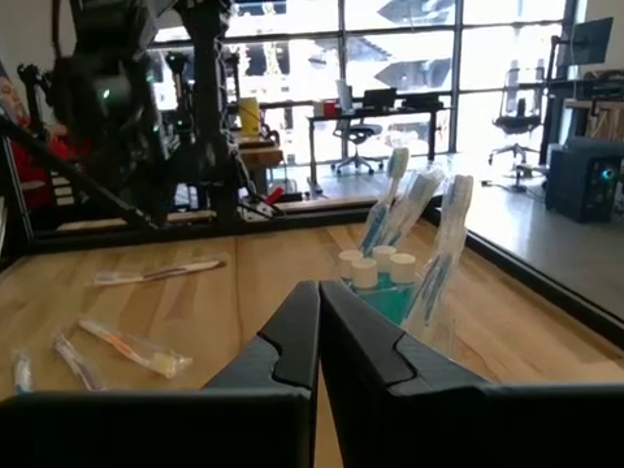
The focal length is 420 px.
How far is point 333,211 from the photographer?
810 mm

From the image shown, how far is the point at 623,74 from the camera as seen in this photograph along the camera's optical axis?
330.8cm

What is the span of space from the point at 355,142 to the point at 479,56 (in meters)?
1.546

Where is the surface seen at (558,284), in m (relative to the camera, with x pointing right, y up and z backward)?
(0.283, -0.058, -0.507)

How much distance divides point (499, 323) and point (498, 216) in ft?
9.926

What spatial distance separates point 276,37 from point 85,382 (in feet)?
14.102

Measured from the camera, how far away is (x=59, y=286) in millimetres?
574

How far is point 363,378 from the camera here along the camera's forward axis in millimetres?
69

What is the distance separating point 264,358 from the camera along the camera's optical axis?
6.5 cm

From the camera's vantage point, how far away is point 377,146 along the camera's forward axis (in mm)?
4117

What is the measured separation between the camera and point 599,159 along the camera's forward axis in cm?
292.3

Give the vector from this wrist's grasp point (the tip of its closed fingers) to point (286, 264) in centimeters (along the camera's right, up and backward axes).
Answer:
(-4.1, -2.7, -51.1)

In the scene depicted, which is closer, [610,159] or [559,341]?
[559,341]

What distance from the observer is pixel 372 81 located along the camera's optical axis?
14.224 ft

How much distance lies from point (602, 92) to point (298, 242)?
3.732 m

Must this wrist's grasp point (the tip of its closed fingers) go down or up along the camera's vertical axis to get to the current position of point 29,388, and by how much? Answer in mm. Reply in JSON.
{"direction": "down", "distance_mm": 124}

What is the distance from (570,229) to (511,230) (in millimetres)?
373

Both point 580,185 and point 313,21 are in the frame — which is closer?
point 580,185

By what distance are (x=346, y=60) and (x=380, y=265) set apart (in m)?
4.262

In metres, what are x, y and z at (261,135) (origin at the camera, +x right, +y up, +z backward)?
(-0.254, 0.491, -2.108)

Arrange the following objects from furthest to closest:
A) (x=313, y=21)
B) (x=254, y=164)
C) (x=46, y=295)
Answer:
(x=313, y=21)
(x=254, y=164)
(x=46, y=295)

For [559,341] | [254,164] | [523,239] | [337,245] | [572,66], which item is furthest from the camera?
[572,66]

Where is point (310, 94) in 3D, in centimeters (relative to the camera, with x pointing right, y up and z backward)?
(-2.7, 141.8, -429.6)

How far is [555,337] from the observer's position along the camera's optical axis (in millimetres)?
429

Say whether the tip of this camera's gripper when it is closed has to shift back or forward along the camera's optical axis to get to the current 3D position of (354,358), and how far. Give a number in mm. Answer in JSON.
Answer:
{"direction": "back", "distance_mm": 37}

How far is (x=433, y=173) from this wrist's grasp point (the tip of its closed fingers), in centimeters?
29.2

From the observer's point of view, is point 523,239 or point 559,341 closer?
point 559,341
